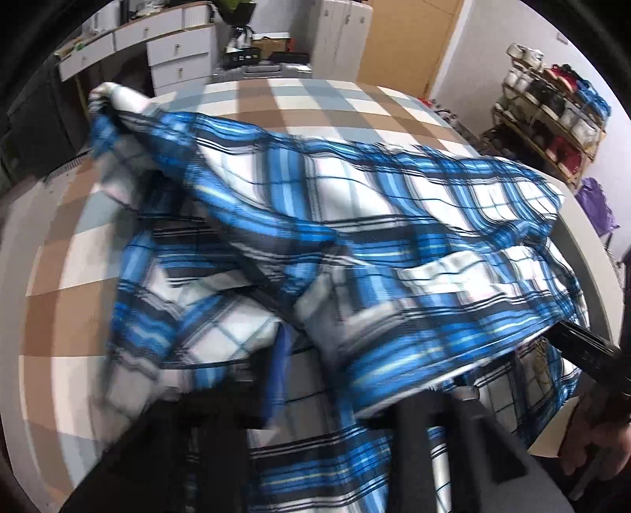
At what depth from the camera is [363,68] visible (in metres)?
1.30

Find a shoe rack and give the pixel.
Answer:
[552, 115]

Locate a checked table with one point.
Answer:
[316, 99]

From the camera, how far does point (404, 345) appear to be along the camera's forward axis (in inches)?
2.98

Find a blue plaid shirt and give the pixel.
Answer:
[355, 221]

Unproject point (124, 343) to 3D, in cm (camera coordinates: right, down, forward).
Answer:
(-9.4, 3.7, 8.8)

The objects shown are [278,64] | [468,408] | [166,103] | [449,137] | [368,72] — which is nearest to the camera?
[468,408]

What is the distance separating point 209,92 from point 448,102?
2.01 metres

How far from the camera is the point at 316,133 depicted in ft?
0.85

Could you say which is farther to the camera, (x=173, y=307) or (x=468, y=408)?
(x=173, y=307)

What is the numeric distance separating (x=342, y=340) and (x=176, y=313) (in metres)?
0.09

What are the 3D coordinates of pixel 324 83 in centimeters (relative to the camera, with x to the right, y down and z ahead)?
(1.9, -36.8, 38.0)

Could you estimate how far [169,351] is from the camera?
0.325ft

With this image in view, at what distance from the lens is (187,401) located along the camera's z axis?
0.06 metres

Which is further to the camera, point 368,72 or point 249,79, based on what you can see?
point 368,72

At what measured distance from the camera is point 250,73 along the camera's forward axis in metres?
0.70

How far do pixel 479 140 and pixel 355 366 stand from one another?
5.583 ft

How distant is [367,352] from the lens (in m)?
0.08

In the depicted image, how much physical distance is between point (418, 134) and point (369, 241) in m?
0.29

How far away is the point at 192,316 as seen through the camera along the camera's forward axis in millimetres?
111
